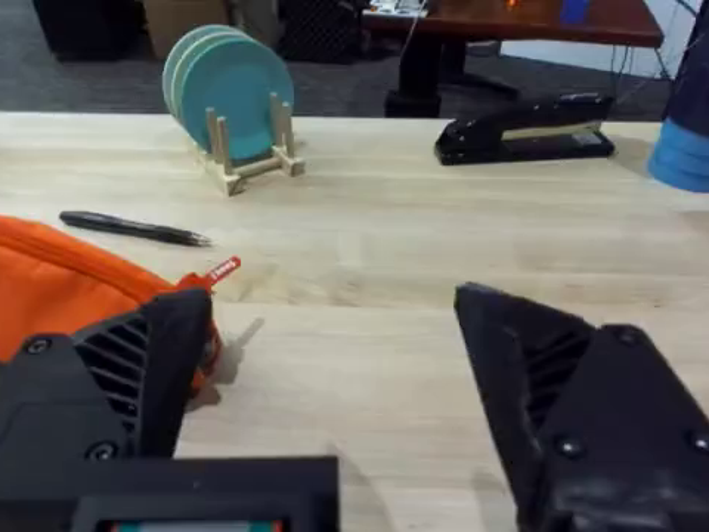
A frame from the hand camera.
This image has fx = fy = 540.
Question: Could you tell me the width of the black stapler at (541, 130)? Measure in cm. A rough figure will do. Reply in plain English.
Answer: The true width of the black stapler at (541, 130) is 6 cm.

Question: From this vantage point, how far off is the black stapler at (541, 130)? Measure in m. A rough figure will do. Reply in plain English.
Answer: The black stapler at (541, 130) lies at roughly 0.55 m from the camera.

